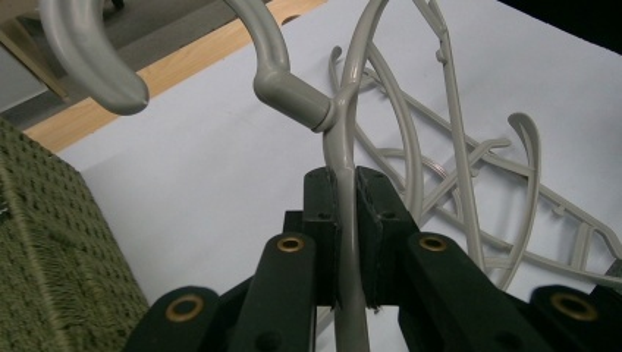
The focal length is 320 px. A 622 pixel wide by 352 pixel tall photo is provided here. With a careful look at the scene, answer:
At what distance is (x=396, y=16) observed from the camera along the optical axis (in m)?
0.491

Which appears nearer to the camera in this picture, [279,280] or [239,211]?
[279,280]

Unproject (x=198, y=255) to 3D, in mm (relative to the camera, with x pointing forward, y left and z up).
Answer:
(317, 111, -81)

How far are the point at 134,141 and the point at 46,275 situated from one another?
22.9 cm

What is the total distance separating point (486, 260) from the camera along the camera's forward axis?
28.6cm

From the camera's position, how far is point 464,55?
44.0cm

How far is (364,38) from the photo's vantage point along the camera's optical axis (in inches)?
5.03

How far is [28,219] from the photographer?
22.3cm

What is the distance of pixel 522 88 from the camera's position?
0.402 m

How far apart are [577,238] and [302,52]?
0.390 meters

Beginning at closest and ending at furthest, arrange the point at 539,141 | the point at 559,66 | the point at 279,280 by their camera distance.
the point at 279,280
the point at 539,141
the point at 559,66

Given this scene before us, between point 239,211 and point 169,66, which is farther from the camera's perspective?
point 169,66

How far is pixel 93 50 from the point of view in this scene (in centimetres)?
9.8

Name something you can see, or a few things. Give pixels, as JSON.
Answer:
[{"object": "grey hanger", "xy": [341, 140]}]

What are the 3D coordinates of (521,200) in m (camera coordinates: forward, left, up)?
(0.328, -0.220, -0.026)

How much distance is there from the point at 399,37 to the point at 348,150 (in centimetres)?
43.5

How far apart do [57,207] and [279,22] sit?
412 millimetres

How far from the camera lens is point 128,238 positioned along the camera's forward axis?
330 mm
